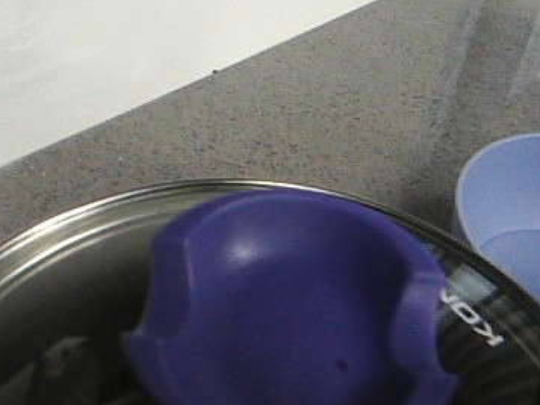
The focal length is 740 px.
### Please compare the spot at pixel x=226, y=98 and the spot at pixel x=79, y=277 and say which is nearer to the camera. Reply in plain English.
The spot at pixel x=79, y=277, it seems.

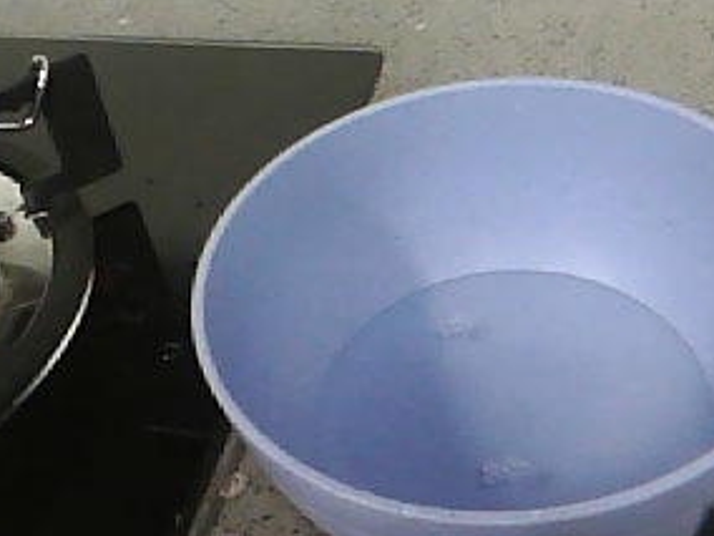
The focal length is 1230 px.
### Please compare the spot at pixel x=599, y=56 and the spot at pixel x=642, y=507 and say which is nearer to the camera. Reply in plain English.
The spot at pixel x=642, y=507, it seems.

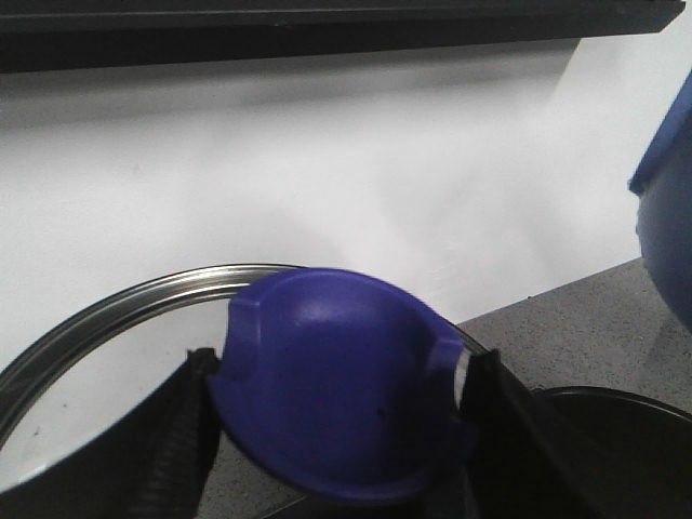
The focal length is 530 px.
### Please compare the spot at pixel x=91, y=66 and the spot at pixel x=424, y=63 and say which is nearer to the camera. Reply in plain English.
The spot at pixel x=91, y=66, it seems.

